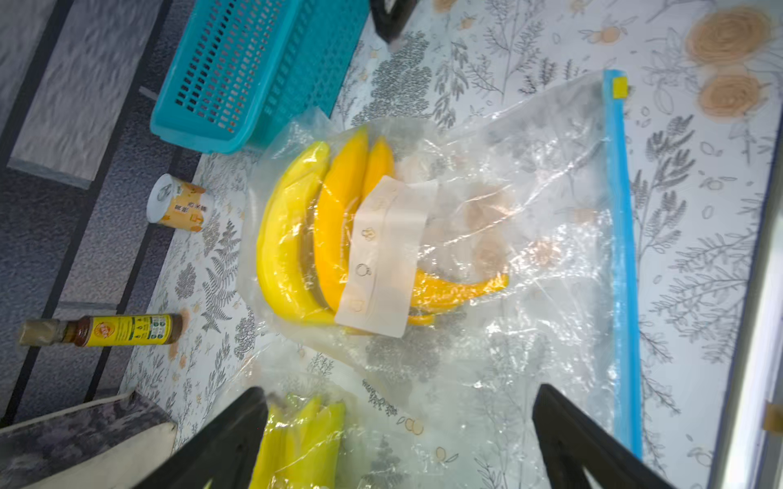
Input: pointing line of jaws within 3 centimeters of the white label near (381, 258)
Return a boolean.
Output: True
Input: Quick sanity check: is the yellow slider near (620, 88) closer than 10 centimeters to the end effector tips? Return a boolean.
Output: False
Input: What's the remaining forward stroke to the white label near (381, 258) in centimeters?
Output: About 11.7 centimeters
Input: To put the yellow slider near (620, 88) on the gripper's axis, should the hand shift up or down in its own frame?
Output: Up
